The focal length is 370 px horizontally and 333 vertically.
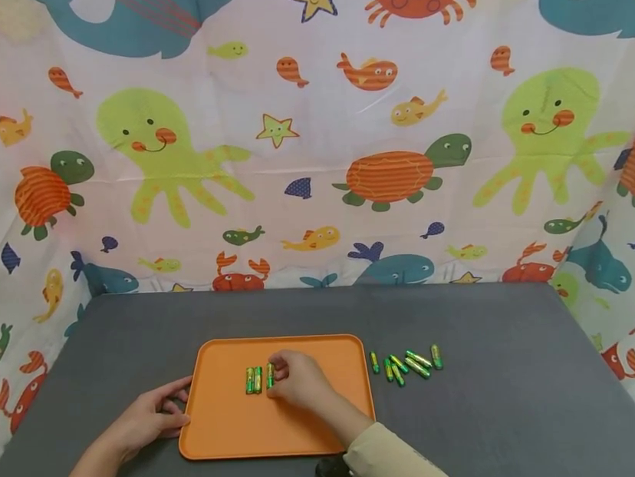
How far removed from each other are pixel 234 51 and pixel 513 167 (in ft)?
1.599

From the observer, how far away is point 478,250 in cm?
77.0

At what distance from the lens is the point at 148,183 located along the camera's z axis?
63.8 centimetres

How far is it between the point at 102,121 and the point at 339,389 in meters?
0.609

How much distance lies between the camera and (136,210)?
0.682 metres

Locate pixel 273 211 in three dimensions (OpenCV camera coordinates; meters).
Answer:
(-0.082, -0.056, 0.690)

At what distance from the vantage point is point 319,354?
0.683 metres

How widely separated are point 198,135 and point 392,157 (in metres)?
0.316

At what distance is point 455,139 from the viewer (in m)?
0.589

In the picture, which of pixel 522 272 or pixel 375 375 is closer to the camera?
pixel 375 375

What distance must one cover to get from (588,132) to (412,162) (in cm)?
27.5

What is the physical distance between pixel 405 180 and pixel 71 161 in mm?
565

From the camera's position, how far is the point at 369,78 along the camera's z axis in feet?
1.728

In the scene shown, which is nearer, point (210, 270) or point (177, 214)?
point (177, 214)

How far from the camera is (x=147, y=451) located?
1.880 ft

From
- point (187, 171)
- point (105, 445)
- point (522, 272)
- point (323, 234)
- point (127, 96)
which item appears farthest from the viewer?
point (522, 272)

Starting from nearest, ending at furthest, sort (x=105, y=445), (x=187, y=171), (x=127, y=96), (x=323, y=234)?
(x=105, y=445) → (x=127, y=96) → (x=187, y=171) → (x=323, y=234)

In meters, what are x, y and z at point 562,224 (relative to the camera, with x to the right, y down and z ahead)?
(0.468, -0.031, 0.720)

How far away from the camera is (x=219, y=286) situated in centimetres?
83.1

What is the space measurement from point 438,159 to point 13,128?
26.69 inches

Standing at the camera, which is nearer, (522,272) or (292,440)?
(292,440)

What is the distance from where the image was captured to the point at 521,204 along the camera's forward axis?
677 millimetres

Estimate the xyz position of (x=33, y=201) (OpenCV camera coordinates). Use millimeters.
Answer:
(-493, -72, 638)
